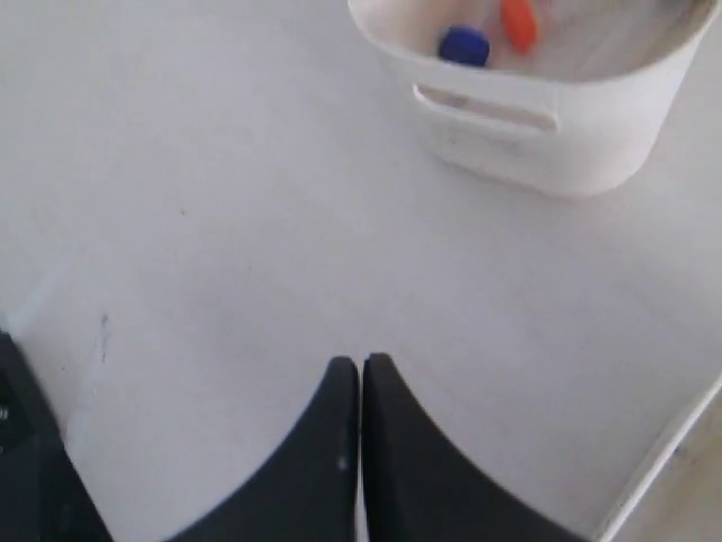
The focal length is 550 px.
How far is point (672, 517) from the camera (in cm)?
29.8
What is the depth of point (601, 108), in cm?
25.2
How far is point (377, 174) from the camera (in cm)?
42.2
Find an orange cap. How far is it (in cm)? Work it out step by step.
Pixel: (520, 23)
Endpoints: (504, 28), (537, 22)
Span in the image = √((537 - 504)² + (28 - 22)²) = 34 px
Real span ≈ 2.3 cm
Distance = focal length × real span / span in the image = 550 × 2.3 / 34 = 37.2 cm
